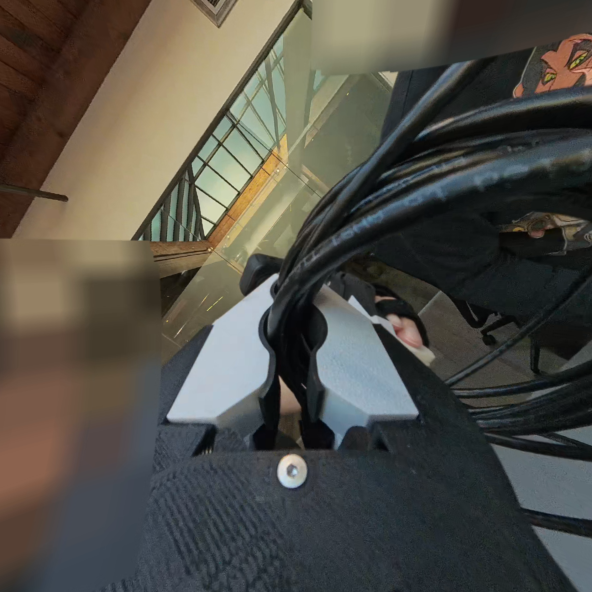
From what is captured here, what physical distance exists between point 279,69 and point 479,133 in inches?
101.18

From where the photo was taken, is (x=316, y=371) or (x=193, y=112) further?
(x=193, y=112)

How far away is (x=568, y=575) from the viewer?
0.381 meters

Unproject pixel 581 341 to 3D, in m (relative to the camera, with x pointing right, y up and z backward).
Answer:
(0.630, -0.100, -0.555)

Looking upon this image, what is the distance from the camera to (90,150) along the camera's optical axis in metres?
1.978

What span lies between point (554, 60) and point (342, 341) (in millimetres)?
488

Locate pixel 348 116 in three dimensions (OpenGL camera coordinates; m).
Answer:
(0.423, 1.440, -2.025)

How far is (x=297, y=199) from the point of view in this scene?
215.5cm

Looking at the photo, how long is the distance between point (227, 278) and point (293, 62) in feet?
5.865

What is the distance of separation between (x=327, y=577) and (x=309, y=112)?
8.228 ft

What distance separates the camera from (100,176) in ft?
6.636

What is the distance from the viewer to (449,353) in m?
1.807

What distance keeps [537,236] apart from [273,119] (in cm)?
218.5

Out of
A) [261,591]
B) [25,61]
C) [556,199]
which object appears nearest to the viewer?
[261,591]

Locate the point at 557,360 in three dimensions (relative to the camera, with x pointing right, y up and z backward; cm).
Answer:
(128.7, -31.9, -123.8)

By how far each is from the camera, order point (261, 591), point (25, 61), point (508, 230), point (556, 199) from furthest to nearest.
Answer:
point (25, 61) → point (508, 230) → point (556, 199) → point (261, 591)

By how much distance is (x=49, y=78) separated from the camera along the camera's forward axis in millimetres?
1825

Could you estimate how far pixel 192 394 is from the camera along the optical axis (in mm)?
69

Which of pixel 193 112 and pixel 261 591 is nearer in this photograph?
pixel 261 591

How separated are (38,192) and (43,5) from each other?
112.7 cm

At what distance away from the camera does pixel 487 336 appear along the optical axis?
5.190 feet

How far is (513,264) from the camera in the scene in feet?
1.413

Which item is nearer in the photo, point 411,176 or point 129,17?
point 411,176
